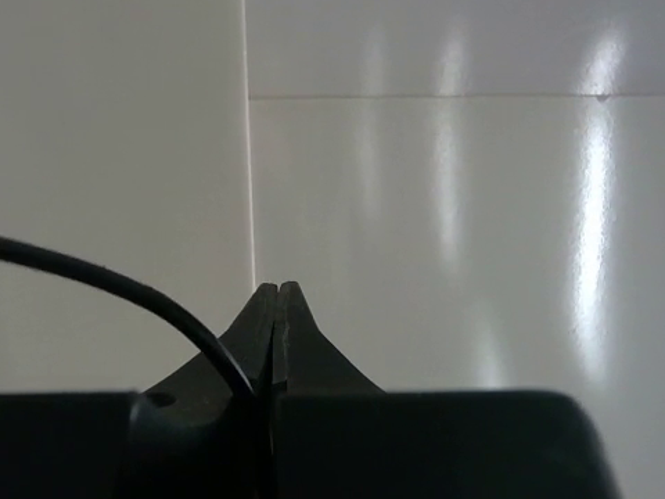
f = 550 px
Tell me the distance from the viewpoint to the surface at column 78, row 54. A rough figure will do.
Answer: Maybe 447 mm.
Estimate the distance that separates the surface at column 595, row 139 and the surface at column 86, row 373. A rough figure will do.
Answer: Estimated: 548 mm.
dist the surface at column 335, row 216 to the surface at column 385, row 15? A rough figure will do.
Answer: Estimated: 191 mm.
Check whether the distance from the camera to the surface at column 595, row 139 is below 200 mm.
Answer: No.
whats closer to the camera the surface at column 75, row 440 or the surface at column 226, row 286
Answer: Should be the surface at column 75, row 440.
Quick one: depth of the surface at column 86, row 373? A rough figure will do.
Answer: Estimated at 536 mm.
Judge whether the surface at column 335, row 216 lies more than 700 mm away from the camera.
Answer: No.
Tell me the distance from the viewpoint to the surface at column 385, row 15. A rough figure will do.
Answer: 487 mm or so.
